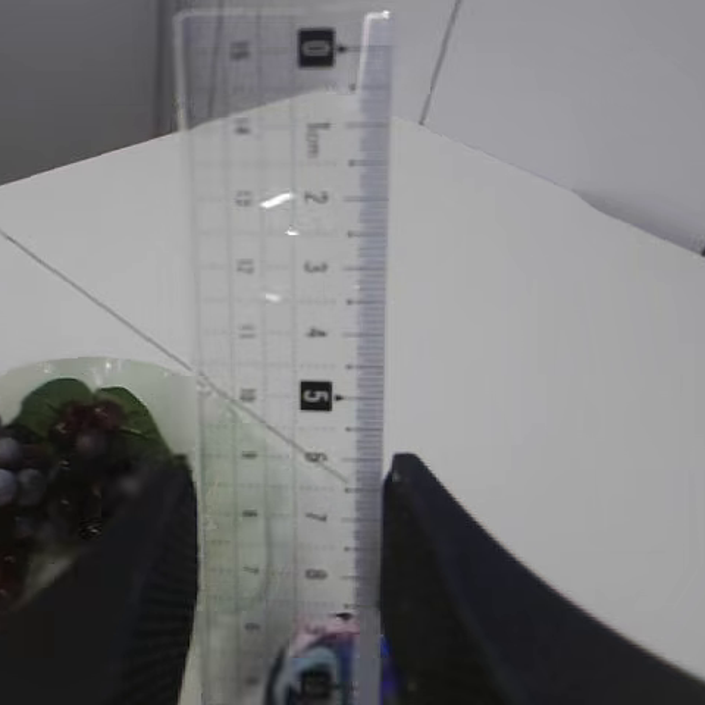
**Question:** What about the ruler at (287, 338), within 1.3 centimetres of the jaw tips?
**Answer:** Nope

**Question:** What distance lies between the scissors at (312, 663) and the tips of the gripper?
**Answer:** I'd put it at 0.031 metres.

